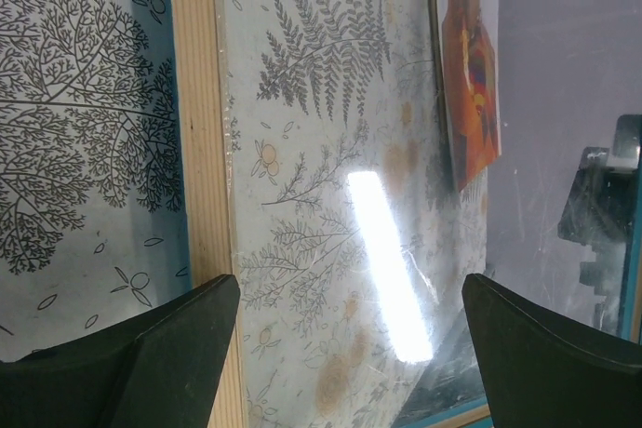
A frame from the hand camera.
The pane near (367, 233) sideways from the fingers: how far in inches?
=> Right 0.4 in
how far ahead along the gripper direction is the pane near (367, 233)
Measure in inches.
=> 4.3 in
